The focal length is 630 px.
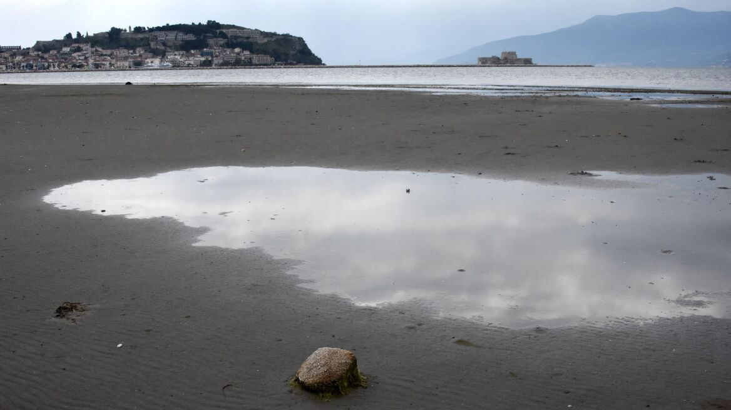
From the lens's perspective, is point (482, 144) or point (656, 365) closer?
point (656, 365)

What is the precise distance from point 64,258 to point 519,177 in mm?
6440

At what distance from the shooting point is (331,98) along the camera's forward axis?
2544 centimetres

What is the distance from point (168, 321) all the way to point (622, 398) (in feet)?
9.77

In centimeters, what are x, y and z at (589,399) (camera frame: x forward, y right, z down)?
(345, 123, 107)

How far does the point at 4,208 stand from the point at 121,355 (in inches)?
193

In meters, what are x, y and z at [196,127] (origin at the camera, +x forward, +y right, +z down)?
(15.62, -4.18, -1.91)

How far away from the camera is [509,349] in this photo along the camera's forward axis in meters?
4.00

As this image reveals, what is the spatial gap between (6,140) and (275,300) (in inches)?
458

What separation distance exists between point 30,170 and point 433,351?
8.72 m

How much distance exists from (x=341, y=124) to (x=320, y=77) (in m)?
63.3

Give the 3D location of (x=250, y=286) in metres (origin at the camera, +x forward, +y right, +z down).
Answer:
(5.14, -0.94, 0.67)

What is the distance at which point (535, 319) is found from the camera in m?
4.46

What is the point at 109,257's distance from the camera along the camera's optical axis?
586cm

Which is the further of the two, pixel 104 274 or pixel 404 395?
pixel 104 274

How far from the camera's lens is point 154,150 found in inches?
489

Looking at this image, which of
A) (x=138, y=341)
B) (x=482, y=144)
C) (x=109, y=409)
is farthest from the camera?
(x=482, y=144)

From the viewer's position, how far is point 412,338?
164 inches

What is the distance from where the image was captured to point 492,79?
67.1m

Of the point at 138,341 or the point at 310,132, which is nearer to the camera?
the point at 138,341

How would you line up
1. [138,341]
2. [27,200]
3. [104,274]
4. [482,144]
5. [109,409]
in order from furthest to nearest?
[482,144] > [27,200] > [104,274] > [138,341] > [109,409]

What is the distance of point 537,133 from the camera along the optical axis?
14.3 m

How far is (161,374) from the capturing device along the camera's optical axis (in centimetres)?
374
